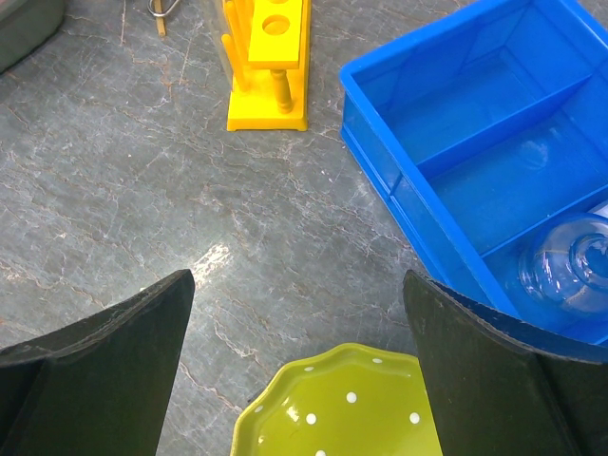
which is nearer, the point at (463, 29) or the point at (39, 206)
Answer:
The point at (463, 29)
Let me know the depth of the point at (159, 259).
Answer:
333 millimetres
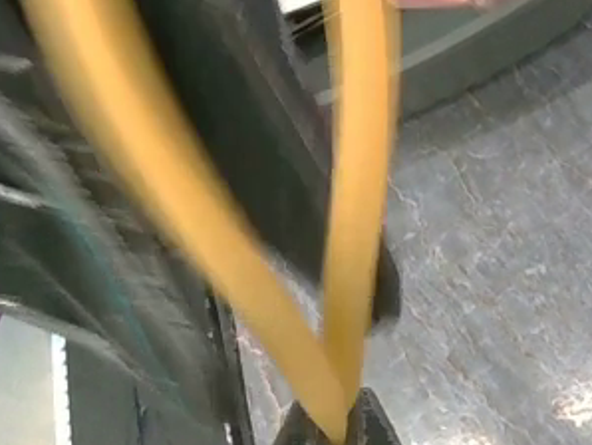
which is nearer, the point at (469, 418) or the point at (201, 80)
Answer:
The point at (201, 80)
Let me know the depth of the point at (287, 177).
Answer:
121 millimetres
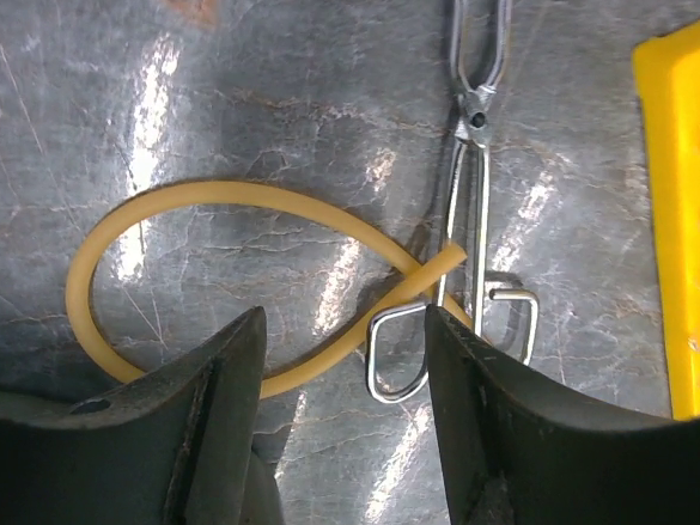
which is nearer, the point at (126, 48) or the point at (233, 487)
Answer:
The point at (233, 487)
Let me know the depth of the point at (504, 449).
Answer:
73 millimetres
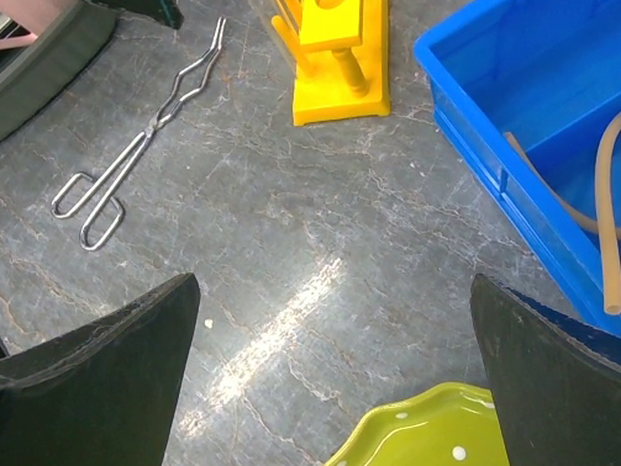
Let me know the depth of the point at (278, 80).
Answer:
415 millimetres
